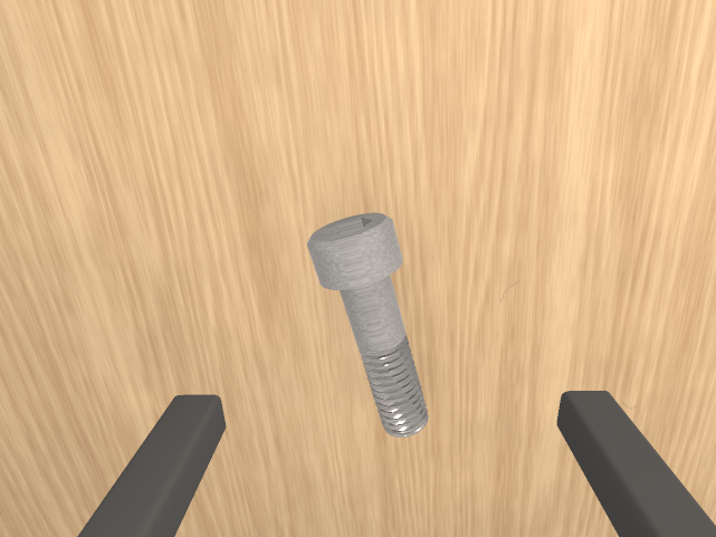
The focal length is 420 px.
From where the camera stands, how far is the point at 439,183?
15.4 centimetres

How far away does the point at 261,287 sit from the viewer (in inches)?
6.73

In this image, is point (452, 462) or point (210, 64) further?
point (452, 462)

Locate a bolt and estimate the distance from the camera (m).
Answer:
(373, 312), 0.146 m

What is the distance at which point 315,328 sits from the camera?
0.583 feet

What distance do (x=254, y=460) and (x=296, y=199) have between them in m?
0.130

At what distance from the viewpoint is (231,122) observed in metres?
0.148

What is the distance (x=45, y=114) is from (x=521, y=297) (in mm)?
189

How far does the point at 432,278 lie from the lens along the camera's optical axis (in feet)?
0.552

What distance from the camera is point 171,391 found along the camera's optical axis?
0.190 metres

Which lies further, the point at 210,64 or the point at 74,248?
the point at 74,248

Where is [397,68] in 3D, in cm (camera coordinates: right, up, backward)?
(1.3, 6.8, -14.1)

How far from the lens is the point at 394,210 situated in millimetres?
158

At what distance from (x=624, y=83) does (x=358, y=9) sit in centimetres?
9.4

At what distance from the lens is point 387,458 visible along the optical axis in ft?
0.666

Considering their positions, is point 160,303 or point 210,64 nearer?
point 210,64

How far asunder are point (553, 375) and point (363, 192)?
0.118 metres

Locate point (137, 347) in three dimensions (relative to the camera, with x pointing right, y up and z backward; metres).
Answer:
(-0.094, -0.034, -0.182)
